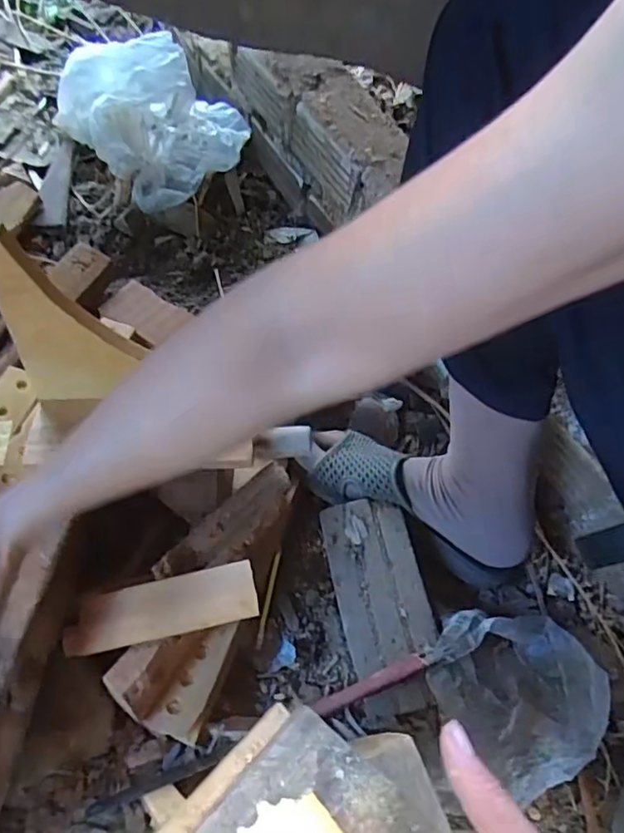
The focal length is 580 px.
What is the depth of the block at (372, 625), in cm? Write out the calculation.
Edges: (359, 501), (413, 713)
Actual span ≈ 19.2 cm
Span in the image = √((413 - 359)² + (713 - 501)²) = 219 px
Distance = focal length × actual span / span in the image = 580 × 19.2 / 219 = 50.8 cm
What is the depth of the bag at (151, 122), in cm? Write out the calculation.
Edges: (76, 48), (199, 188)
Actual span ≈ 25.8 cm
Span in the image = √((199 - 76)² + (188 - 48)²) = 186 px
Distance = focal length × actual span / span in the image = 580 × 25.8 / 186 = 80.5 cm
